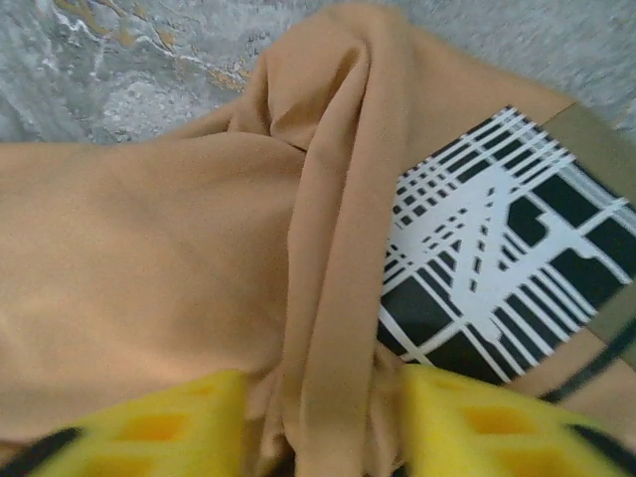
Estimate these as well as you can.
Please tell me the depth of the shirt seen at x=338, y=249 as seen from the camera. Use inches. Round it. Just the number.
3
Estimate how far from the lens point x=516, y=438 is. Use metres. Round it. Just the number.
0.06
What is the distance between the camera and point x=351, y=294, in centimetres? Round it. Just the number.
9
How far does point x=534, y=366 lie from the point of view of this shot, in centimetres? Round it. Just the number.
9
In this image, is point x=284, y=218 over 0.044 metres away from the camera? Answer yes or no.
yes
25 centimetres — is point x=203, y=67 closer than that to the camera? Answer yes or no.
yes
